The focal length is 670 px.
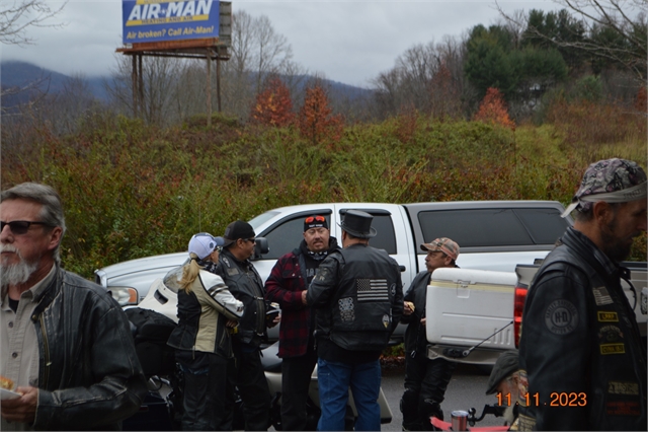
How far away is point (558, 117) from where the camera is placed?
28.2 meters

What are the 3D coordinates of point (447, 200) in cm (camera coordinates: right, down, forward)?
(239, -31, 1309)

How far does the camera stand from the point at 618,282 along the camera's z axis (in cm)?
253

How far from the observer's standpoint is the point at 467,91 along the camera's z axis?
3872 cm

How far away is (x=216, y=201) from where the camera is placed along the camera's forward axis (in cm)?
1255

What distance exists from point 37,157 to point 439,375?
10.6 m

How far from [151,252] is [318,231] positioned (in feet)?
19.9

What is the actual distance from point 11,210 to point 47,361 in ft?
2.05

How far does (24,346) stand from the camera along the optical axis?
8.58ft

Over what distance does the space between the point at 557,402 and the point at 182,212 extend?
10391 millimetres

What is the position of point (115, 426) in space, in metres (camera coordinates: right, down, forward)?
(-0.88, 0.89, 2.86)

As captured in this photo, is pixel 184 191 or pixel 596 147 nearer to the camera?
pixel 184 191

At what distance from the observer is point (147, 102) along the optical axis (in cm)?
3112

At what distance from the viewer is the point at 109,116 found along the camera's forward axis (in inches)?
808

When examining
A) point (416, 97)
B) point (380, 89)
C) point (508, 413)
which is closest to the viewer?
point (508, 413)

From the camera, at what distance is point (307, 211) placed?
28.3 ft

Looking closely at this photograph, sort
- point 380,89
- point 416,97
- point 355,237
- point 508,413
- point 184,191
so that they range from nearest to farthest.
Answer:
point 508,413 < point 355,237 < point 184,191 < point 416,97 < point 380,89

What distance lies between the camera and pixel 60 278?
9.00 ft

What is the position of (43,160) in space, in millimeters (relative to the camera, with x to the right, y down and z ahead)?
(-5189, -1019, 12430)

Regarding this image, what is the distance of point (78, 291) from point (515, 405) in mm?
2248

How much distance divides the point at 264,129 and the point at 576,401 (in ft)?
71.7

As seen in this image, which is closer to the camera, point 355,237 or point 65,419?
point 65,419
